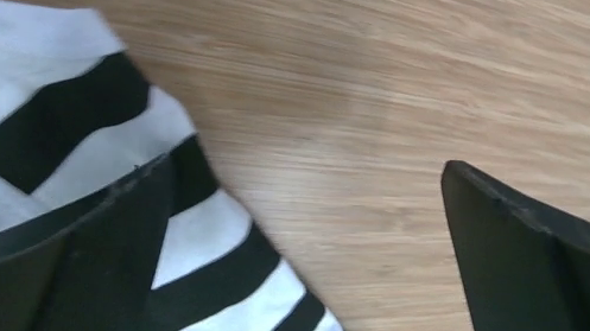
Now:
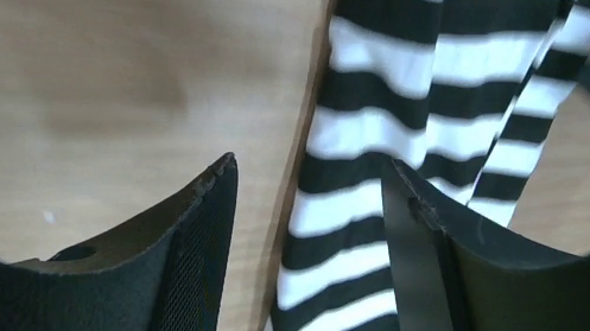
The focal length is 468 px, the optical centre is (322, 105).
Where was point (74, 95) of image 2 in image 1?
out of view
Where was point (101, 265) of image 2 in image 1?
on the gripper
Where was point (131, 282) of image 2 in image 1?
on the gripper
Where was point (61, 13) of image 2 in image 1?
out of view
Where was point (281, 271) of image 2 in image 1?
out of view
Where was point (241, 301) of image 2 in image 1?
out of view
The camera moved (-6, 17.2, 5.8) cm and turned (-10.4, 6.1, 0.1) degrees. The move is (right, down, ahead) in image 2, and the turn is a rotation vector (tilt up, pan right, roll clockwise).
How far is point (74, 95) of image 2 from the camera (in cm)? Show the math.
In image 1: out of view, so can't triangulate
Depth by eye ~ 14.3 cm
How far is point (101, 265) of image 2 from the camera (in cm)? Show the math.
In image 1: it moves with the camera, so can't triangulate
Depth by eye ~ 6.3 cm
